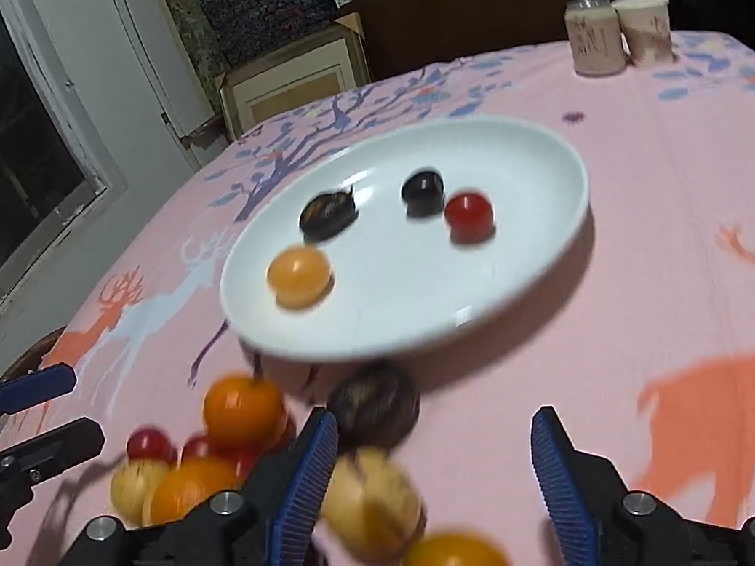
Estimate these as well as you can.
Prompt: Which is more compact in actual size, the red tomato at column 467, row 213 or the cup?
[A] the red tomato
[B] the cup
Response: A

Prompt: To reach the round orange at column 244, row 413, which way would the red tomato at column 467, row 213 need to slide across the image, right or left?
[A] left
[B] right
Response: A

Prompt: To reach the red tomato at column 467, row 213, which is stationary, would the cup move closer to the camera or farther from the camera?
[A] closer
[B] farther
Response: A

